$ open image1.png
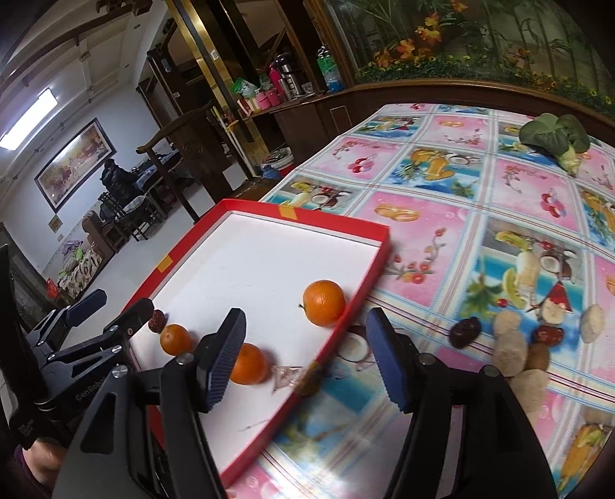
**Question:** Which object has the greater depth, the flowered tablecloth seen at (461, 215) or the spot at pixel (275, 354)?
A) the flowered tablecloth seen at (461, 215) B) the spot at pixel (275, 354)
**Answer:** A) the flowered tablecloth seen at (461, 215)

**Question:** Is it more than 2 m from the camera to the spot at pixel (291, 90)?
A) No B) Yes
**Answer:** A) No

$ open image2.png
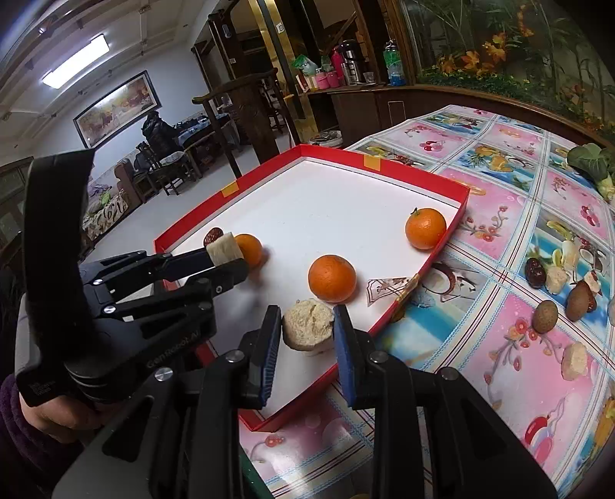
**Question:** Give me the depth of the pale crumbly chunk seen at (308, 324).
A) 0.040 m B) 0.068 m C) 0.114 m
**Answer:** C) 0.114 m

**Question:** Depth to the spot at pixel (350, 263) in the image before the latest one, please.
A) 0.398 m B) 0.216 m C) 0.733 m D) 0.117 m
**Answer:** B) 0.216 m

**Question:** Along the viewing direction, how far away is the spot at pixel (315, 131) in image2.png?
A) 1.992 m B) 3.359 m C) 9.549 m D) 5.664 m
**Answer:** A) 1.992 m

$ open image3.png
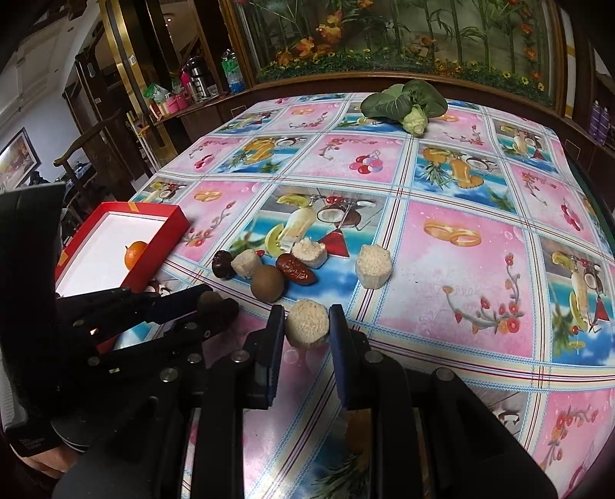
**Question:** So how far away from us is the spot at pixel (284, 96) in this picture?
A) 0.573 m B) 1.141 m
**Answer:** B) 1.141 m

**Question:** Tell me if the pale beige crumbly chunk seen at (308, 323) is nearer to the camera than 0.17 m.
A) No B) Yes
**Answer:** B) Yes

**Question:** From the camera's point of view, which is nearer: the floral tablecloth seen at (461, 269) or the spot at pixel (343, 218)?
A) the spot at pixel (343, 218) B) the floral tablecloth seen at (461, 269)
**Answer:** B) the floral tablecloth seen at (461, 269)

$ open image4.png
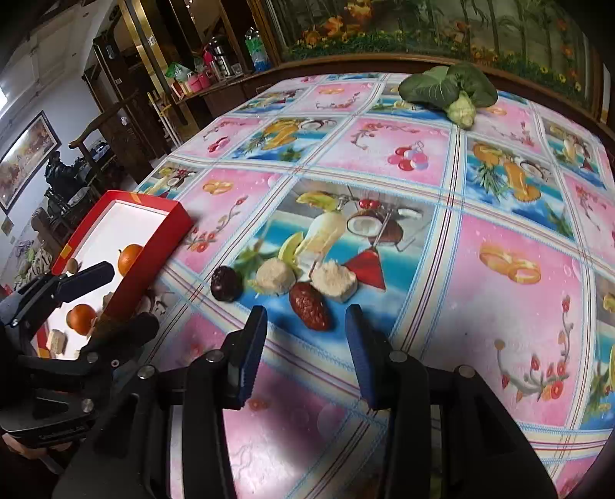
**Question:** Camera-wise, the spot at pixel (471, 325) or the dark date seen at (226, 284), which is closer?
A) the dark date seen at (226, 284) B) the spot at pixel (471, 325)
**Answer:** B) the spot at pixel (471, 325)

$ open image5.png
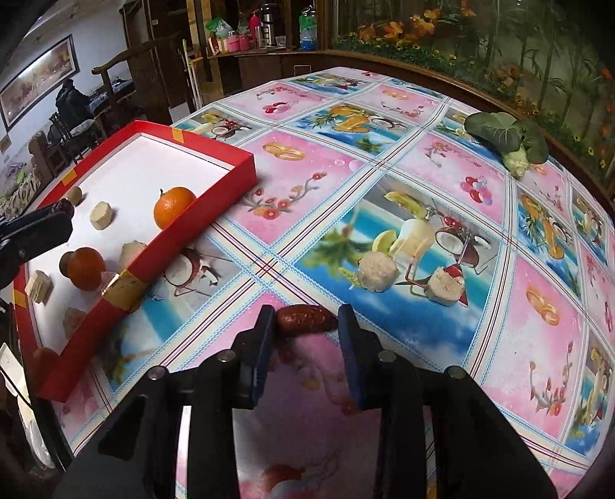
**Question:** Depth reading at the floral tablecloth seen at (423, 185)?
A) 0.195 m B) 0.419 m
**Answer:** A) 0.195 m

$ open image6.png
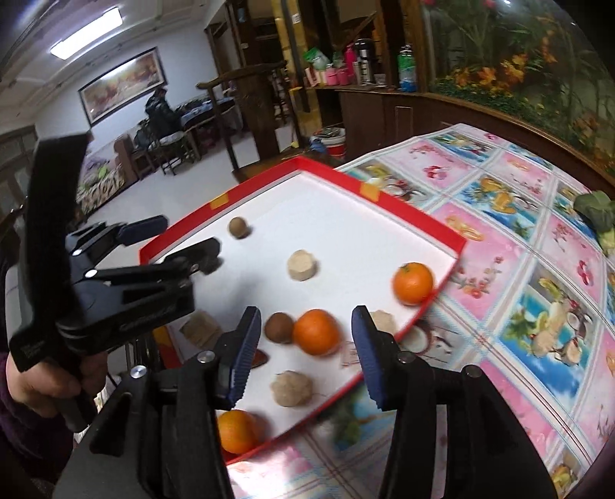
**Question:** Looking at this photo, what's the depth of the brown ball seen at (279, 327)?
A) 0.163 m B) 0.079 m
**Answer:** A) 0.163 m

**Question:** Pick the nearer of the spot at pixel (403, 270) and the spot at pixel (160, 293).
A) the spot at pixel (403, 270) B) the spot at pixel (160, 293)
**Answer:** B) the spot at pixel (160, 293)

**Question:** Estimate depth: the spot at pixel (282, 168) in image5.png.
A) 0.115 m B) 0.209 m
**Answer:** B) 0.209 m

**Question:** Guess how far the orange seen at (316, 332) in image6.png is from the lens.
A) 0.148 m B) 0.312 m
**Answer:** A) 0.148 m

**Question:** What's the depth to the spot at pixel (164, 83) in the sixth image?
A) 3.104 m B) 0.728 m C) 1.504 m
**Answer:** A) 3.104 m

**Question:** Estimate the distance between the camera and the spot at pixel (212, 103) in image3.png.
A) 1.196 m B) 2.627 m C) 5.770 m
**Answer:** A) 1.196 m

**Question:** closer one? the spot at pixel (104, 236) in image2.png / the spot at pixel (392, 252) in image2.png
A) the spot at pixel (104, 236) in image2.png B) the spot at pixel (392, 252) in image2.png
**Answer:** B) the spot at pixel (392, 252) in image2.png

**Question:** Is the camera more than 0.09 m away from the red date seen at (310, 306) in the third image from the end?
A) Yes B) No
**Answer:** A) Yes

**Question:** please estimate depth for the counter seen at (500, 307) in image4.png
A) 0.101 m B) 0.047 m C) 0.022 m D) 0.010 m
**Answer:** A) 0.101 m

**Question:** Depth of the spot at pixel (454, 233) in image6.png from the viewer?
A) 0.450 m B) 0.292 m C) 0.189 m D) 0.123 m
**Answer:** C) 0.189 m

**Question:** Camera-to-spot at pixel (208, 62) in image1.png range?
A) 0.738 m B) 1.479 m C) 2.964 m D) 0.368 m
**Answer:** B) 1.479 m

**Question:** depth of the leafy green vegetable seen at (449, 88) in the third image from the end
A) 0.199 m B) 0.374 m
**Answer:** A) 0.199 m

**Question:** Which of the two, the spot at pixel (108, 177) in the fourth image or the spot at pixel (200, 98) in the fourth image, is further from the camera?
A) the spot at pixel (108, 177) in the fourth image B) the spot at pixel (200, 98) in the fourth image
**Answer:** A) the spot at pixel (108, 177) in the fourth image

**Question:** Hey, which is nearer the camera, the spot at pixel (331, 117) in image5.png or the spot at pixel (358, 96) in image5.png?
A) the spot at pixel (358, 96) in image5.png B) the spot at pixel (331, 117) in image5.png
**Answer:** B) the spot at pixel (331, 117) in image5.png

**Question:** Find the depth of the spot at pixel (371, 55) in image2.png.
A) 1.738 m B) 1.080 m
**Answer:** B) 1.080 m

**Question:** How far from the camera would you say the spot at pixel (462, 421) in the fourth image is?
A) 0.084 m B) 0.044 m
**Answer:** B) 0.044 m

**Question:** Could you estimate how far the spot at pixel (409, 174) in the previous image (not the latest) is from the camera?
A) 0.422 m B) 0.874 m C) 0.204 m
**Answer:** C) 0.204 m

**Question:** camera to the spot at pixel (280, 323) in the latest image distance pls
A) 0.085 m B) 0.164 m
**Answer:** B) 0.164 m

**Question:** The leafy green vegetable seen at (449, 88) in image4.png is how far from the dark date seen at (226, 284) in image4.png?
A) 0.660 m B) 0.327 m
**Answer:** B) 0.327 m

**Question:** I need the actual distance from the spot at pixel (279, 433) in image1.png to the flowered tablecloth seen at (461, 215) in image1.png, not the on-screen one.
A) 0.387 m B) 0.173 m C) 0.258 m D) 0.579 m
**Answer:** C) 0.258 m

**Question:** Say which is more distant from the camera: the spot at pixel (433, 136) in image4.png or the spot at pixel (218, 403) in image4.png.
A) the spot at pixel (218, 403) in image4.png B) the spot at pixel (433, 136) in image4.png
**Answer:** B) the spot at pixel (433, 136) in image4.png

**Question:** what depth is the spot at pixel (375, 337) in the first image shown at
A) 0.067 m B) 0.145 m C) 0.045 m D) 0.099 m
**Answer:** D) 0.099 m

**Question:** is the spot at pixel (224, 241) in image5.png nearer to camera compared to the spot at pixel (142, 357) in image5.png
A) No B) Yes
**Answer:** A) No

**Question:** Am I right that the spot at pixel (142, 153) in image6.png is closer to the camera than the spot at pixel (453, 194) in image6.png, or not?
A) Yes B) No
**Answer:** B) No

